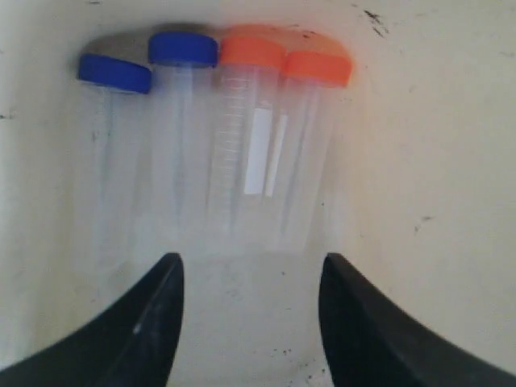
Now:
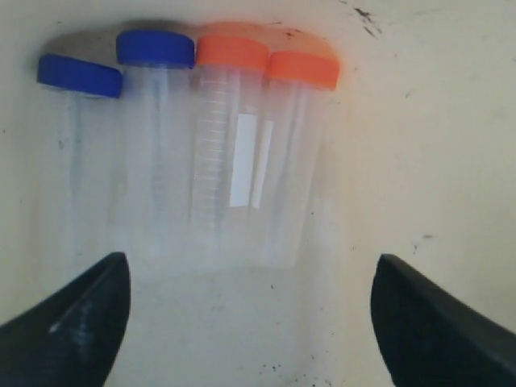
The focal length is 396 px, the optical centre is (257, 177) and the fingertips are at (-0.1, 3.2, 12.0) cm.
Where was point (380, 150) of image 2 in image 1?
[387, 142]
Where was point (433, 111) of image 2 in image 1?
[434, 104]
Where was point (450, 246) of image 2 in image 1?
[447, 227]
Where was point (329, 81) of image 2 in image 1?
[341, 78]
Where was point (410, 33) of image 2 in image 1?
[414, 32]
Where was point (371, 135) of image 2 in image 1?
[379, 129]
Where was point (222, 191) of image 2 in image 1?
[238, 179]
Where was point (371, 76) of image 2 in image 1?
[380, 73]
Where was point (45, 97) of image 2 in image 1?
[82, 92]
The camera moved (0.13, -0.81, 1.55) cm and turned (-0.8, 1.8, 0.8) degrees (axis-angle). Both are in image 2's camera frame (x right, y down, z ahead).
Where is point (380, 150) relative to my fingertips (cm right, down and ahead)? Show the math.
In image 1: (387, 142)
Lens distortion: small
Without the rotation = (387, 142) rotated by (0.8, -1.8, -0.8) degrees = (373, 135)
Parallax in y = 135 − 150 = -15 px
Pixels from centre = 135 − 177 = -42 px
Depth = (focal length × move down − pixels from centre × move ahead) / parallax = (396 × (-0.81) − (-42) × 1.55) / (-15) = (-320.76 − (-65.1)) / (-15) = -255.66 / (-15) = 17.0 cm
Right of the camera = (x − centre x) × depth / focal length = (380 − 257) × 17.0 / 396 = 5.3 cm
Down from the camera = (y − centre y) × depth / focal length = (150 − 177) × 17.0 / 396 = -1.2 cm
From the fingertips = (right, down, depth) − fingertips = (5.3, -1.2, 17.0) − (-0.1, 3.2, 12.0) = (5.4, -4.4, 5.0) cm
Would the fingertips close on that exact spot? no
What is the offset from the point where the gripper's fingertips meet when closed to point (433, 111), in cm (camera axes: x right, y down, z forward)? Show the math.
In image 1: (434, 104)
Lens distortion: small
Without the rotation = (434, 104) rotated by (0.8, -1.8, -0.8) degrees = (419, 97)
Parallax in x = 419 − 433 = -14 px
Pixels from centre = 419 − 257 = 162 px
Depth = (focal length × move right − pixels from centre × move ahead) / parallax = (396 × 0.13 − 162 × 1.55) / (-14) = (51.48 − 251.1) / (-14) = -199.62 / (-14) = 14.3 cm
Right of the camera = (x − centre x) × depth / focal length = (433 − 257) × 14.3 / 396 = 6.4 cm
Down from the camera = (y − centre y) × depth / focal length = (111 − 177) × 14.3 / 396 = -2.4 cm
From the fingertips = (right, down, depth) − fingertips = (6.4, -2.4, 14.3) − (-0.1, 3.2, 12.0) = (6.5, -5.6, 2.3) cm
Would the fingertips close on that exact spot? no
